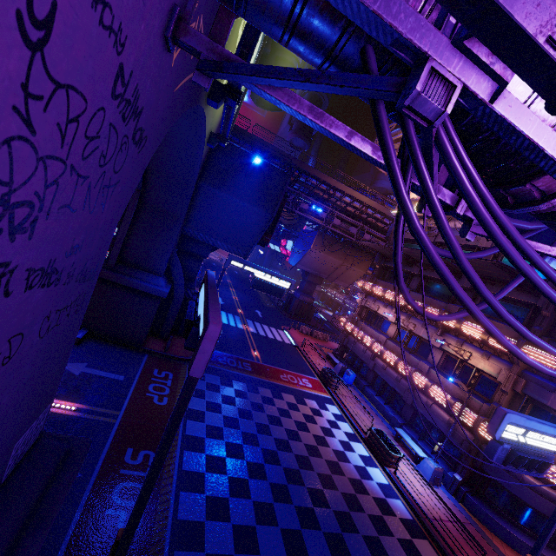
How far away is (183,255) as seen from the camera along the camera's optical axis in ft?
68.0

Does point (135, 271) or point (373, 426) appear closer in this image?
point (135, 271)

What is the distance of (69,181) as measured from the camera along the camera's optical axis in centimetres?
245

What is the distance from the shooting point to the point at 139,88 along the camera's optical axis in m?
3.14

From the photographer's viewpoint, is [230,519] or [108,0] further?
[230,519]

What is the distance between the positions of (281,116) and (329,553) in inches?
3274

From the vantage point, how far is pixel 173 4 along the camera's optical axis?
10.4ft

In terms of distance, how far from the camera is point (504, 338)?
383 centimetres

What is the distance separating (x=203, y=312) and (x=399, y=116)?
191 inches

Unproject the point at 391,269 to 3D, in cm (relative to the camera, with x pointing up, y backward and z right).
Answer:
(84, -2827, 1153)

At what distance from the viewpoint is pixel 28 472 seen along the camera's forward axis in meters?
4.20

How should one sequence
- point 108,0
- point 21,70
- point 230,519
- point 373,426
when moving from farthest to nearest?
point 373,426 > point 230,519 > point 108,0 > point 21,70

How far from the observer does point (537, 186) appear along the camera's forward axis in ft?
11.4

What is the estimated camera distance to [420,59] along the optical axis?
7.33ft

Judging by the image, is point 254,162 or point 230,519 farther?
point 254,162

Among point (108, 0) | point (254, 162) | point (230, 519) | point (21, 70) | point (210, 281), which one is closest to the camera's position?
point (21, 70)

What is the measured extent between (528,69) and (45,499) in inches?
292

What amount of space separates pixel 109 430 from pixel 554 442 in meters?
15.4

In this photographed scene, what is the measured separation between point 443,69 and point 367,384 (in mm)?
26515

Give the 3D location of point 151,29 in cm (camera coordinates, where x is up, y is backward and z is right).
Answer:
(257, -288, -131)

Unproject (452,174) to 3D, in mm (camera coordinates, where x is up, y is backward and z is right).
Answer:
(1104, -2955, 1852)

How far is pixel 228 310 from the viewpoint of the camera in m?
33.2

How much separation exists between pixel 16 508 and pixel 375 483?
1552 cm
